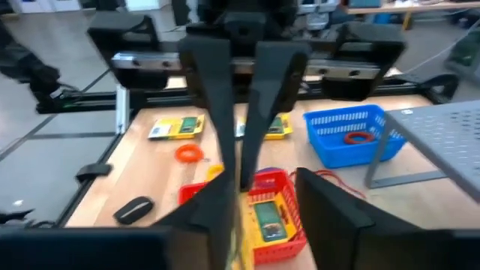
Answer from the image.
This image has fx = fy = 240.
Input: What's the distance between the gripper's fingertips and the red basket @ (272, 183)? Round it. Reply in plain English.
Output: Estimated at 0.26 meters.
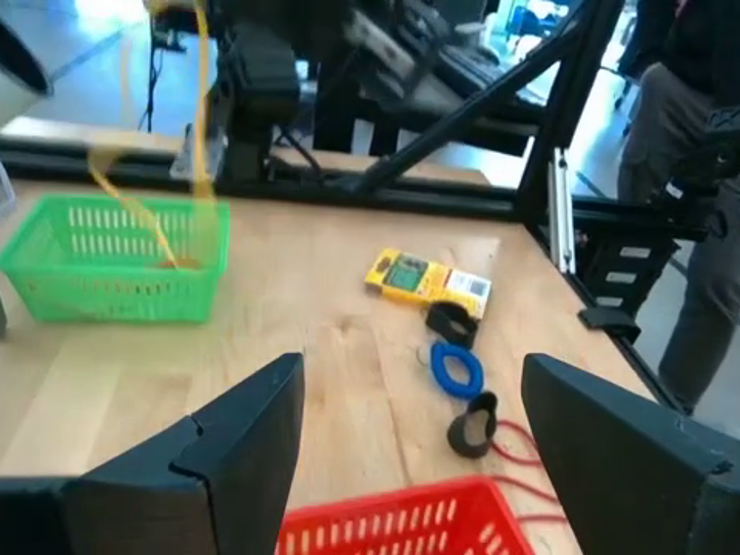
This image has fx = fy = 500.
Input: What's the distance between the gripper's fingertips and the green basket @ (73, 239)? Round it. Reply in plain English.
Output: Estimated at 0.43 meters.
